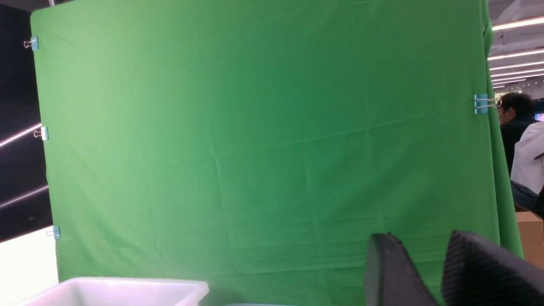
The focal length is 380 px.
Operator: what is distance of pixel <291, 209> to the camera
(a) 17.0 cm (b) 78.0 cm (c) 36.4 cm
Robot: (b)
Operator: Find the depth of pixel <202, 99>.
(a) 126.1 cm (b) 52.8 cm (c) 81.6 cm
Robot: (c)
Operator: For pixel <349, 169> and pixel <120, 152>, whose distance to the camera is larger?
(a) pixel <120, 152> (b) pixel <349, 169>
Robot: (a)
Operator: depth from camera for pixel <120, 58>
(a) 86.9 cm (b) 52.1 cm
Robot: (a)
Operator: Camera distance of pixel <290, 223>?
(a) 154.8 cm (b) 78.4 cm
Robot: (b)
